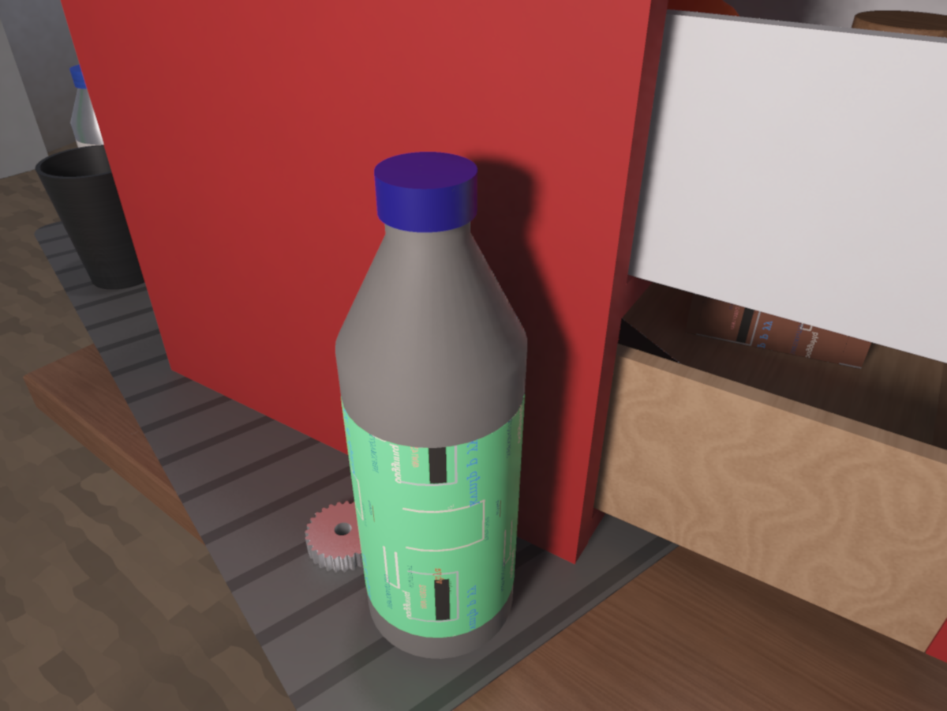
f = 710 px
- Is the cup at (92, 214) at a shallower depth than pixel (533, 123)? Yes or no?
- No.
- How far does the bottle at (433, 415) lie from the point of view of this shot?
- 217 mm.
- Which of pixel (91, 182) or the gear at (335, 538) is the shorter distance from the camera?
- The gear at (335, 538).
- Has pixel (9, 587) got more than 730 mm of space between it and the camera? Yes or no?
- Yes.
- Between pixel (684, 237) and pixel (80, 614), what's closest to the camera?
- Pixel (684, 237).
